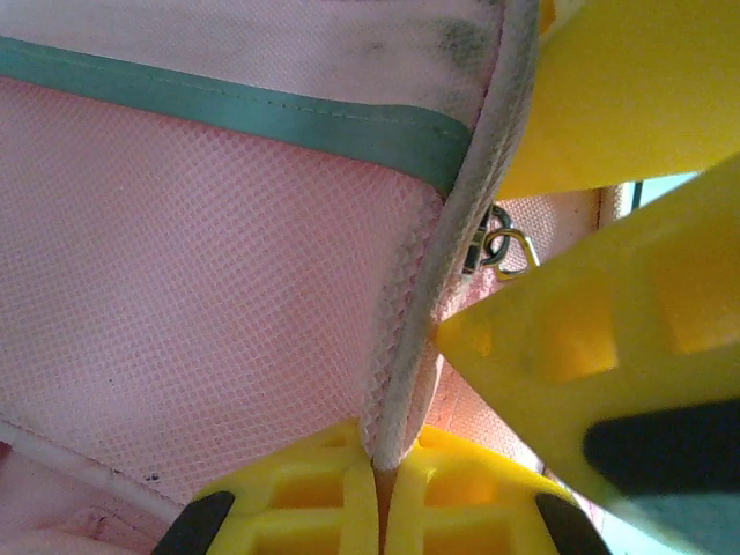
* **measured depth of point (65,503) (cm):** 11.5
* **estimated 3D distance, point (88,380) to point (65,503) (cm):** 3.3
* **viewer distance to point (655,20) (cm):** 6.6
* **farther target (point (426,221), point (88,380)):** point (88,380)
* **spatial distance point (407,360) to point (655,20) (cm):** 6.2
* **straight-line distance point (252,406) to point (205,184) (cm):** 5.4
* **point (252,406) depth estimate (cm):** 10.2
